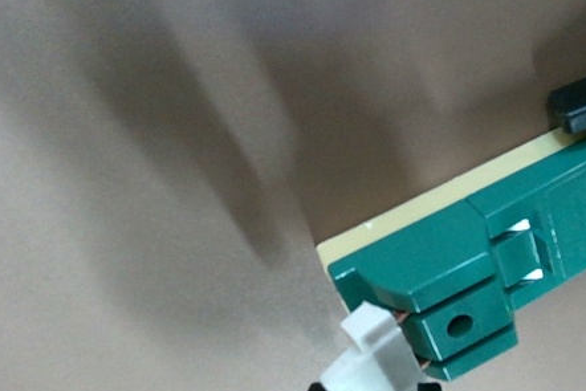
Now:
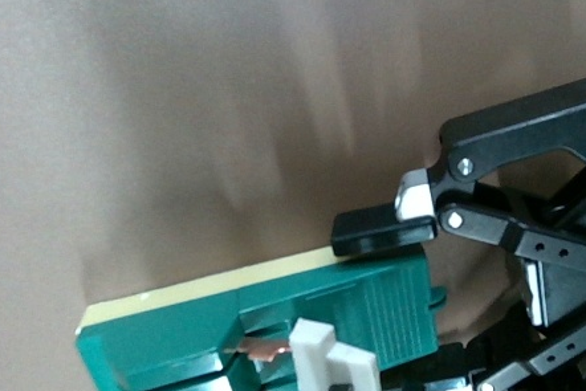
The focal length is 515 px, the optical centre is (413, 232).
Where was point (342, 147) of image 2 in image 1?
[539, 26]
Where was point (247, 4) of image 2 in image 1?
out of view
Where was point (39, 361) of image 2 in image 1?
[280, 308]
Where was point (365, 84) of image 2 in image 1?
out of view
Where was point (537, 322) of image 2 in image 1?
out of view
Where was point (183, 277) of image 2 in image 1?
[399, 199]
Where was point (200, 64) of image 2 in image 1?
out of view
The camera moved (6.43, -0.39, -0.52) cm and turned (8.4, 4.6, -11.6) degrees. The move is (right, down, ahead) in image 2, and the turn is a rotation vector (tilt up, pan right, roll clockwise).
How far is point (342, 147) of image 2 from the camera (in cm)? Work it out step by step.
Match in image 1: (539, 26)
Lens distortion: small
Corrected for the turn = (539, 26) rotated by (-8.4, -4.6, 11.6) degrees = (521, 135)
Disparity in x = 521 - 342 = 179 px
Pixels from centre = 521 - 413 = 108 px
Depth = (focal length * move right - pixels from centre * move ahead) / disparity = (515 * 6.43 - 108 * (-0.52)) / 179 = (3311.45 - (-56.16)) / 179 = 3367.61 / 179 = 18.8 cm
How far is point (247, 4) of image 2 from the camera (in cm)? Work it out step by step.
Match in image 1: out of view, so can't triangulate
Depth by eye ≈ 16.1 cm
